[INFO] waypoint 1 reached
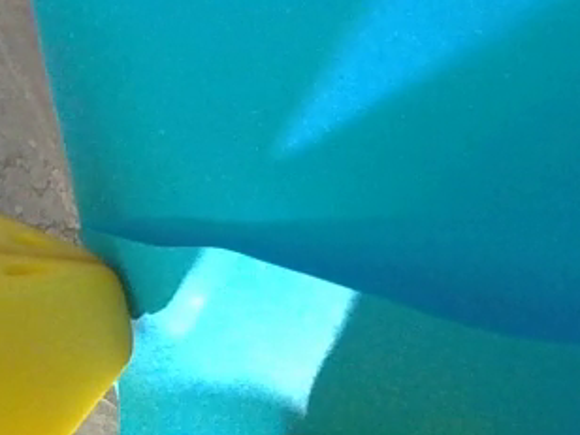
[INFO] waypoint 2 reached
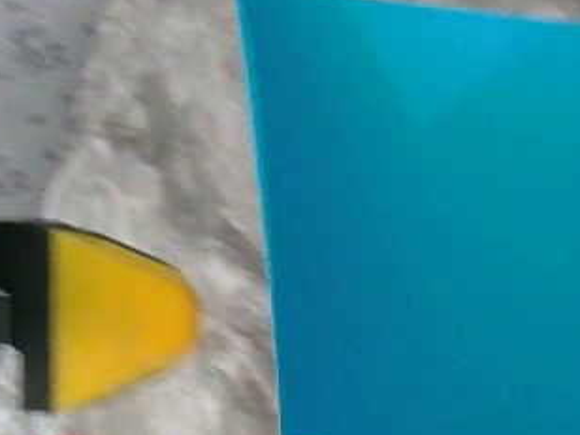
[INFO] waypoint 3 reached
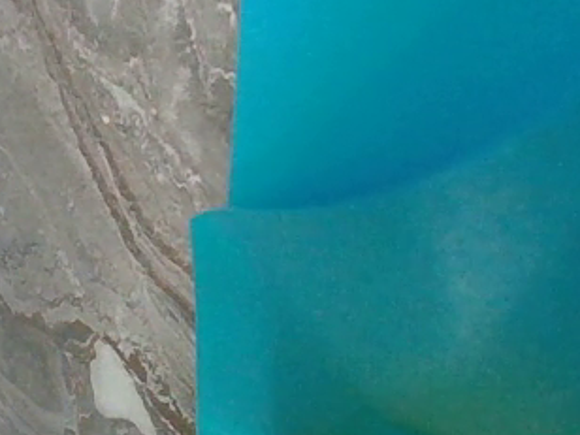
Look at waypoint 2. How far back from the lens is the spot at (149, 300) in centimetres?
21.8
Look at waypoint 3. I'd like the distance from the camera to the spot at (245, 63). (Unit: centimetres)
8.7
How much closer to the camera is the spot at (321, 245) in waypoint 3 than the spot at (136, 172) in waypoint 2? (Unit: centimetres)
38.8
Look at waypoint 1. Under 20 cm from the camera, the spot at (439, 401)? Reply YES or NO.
YES.
